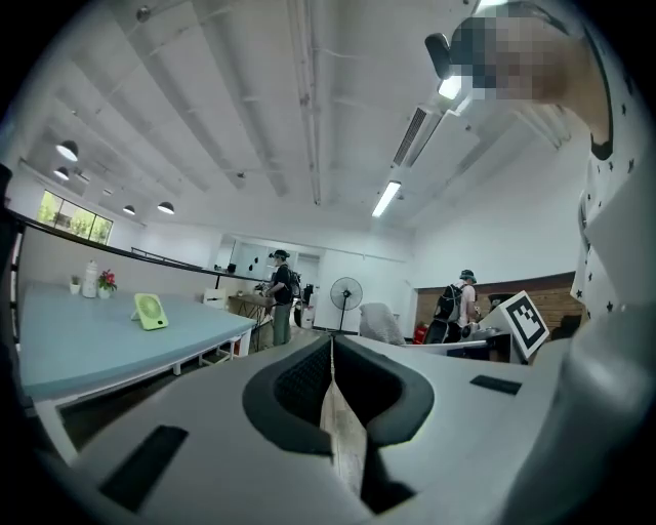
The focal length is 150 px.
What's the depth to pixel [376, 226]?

14.3ft

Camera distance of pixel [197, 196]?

14.1ft

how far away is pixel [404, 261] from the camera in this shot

13.6ft

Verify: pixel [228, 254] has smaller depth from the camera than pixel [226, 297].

no

